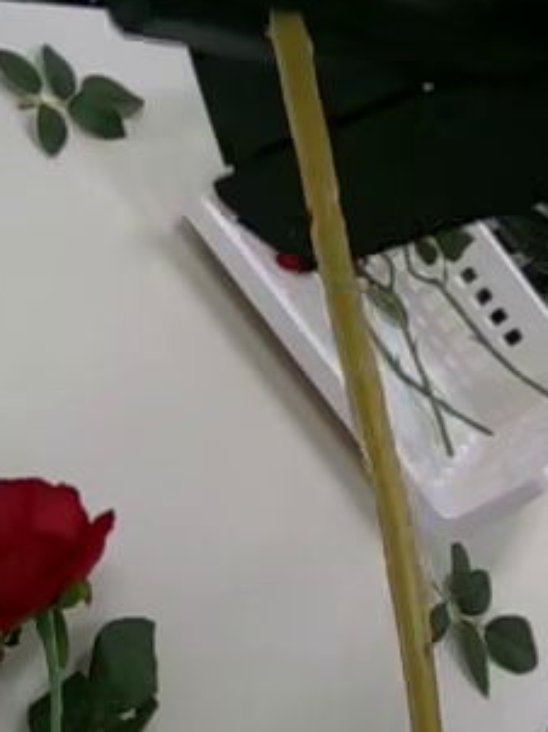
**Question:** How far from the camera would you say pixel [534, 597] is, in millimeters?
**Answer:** Roughly 851 mm from the viewpoint.

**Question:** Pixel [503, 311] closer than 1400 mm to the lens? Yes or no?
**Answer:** Yes

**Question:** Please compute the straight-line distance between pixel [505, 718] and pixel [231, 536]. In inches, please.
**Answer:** Roughly 10.9 in.

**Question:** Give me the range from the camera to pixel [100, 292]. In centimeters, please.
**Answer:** Somewhere near 66.7 cm.

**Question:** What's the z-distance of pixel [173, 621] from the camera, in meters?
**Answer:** 0.555 m, roughly.

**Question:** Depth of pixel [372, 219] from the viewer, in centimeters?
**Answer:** Its depth is about 13.9 cm.

